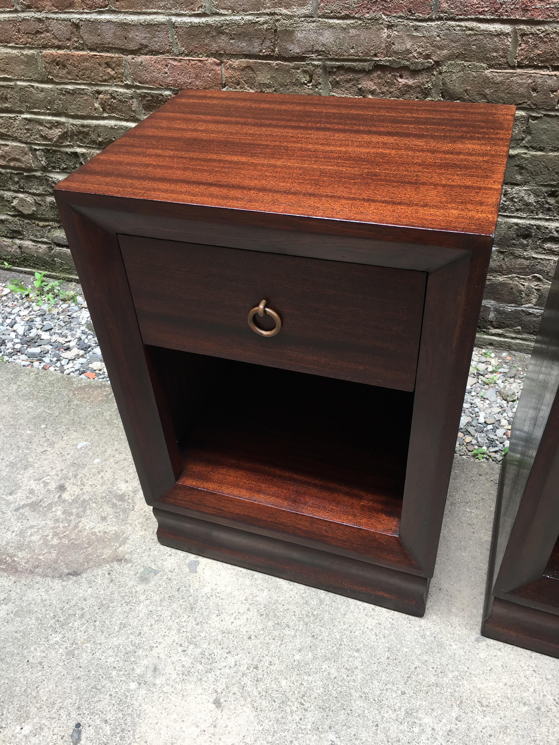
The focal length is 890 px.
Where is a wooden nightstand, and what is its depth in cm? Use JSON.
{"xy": [339, 303], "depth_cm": 102.1}
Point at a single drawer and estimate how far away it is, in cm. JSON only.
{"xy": [293, 289], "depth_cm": 102.9}
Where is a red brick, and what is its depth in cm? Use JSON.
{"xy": [450, 42], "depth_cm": 142.6}
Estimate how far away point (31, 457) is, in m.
1.556
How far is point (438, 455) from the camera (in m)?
1.098
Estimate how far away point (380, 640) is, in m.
1.262
